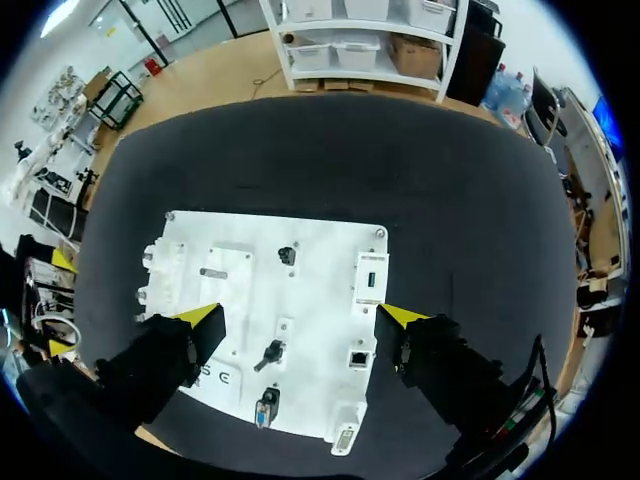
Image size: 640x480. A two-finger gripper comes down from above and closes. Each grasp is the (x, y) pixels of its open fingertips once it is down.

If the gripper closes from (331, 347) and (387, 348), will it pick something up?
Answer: Yes

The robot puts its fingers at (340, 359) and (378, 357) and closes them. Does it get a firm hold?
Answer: Yes

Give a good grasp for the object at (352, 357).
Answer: [[336, 355], [381, 356]]

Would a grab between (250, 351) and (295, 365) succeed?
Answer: Yes

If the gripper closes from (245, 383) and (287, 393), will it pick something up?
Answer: No

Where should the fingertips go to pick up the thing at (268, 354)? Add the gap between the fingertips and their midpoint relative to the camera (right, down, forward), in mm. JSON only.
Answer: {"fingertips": [[258, 346], [289, 367]], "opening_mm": 36, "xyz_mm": [-34, 121, 181]}

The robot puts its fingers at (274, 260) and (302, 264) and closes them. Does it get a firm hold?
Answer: Yes

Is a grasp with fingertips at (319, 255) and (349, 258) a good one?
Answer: No

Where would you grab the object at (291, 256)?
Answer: [[278, 272], [300, 242]]

